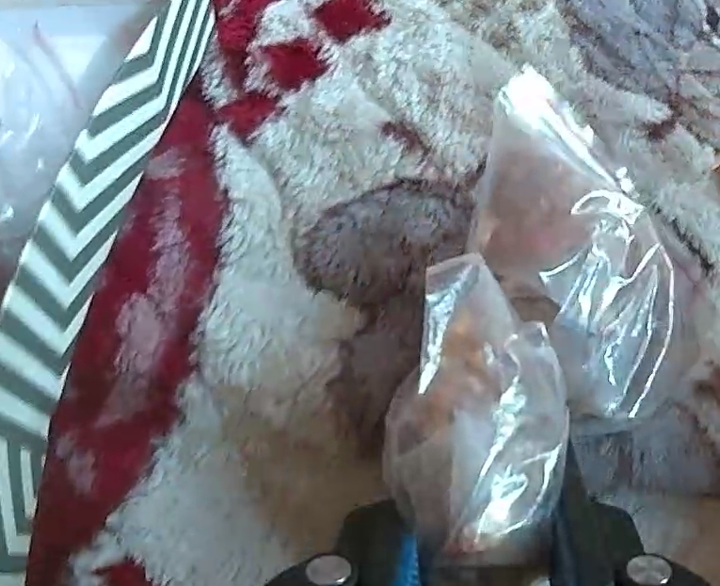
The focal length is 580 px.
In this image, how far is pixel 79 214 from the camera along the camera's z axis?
128mm

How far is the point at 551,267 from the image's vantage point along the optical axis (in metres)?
0.11

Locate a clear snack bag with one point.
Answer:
(483, 405)

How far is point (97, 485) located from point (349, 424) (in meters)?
0.07

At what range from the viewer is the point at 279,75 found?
197 millimetres

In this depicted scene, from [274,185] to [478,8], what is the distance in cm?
11.8

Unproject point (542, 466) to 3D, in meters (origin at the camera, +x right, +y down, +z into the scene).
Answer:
(0.031, 0.031, 0.095)

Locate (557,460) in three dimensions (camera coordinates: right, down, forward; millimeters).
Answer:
(35, 30, 96)

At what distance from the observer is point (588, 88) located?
0.662 ft

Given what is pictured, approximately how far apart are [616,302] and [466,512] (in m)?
0.05

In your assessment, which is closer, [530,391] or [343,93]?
[530,391]

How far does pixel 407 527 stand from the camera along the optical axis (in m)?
0.09

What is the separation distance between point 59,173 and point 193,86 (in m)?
0.10

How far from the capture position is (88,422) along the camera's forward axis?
148 mm

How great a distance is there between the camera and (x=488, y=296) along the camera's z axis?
10.5cm

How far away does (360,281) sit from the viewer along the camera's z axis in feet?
0.53

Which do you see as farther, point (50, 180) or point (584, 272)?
point (50, 180)

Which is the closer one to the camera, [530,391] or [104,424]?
[530,391]

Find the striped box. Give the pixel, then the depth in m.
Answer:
[52,247], 0.119 m
